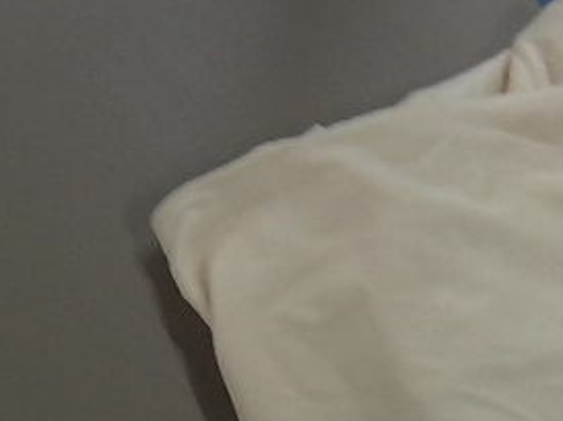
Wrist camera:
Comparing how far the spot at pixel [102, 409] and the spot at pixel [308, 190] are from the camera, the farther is the spot at pixel [308, 190].
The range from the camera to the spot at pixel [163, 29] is 367 millimeters.
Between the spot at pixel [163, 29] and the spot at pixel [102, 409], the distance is 153 millimeters.
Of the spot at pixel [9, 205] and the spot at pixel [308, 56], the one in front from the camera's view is the spot at pixel [9, 205].
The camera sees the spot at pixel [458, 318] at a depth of 306 millimeters.
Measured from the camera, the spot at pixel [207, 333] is 302 millimeters away.
